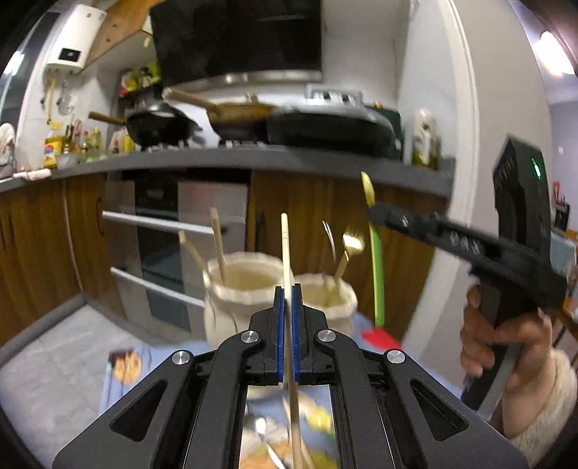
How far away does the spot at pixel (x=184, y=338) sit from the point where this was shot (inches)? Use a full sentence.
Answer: From where the picture was taken, the spot at pixel (x=184, y=338) is about 26.7 inches away.
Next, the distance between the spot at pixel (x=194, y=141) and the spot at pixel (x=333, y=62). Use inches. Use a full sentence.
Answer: Taking depth into account, the spot at pixel (x=194, y=141) and the spot at pixel (x=333, y=62) are 32.4 inches apart.
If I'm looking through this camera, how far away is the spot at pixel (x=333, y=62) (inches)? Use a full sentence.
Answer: The image puts the spot at pixel (x=333, y=62) at a depth of 31.7 inches.
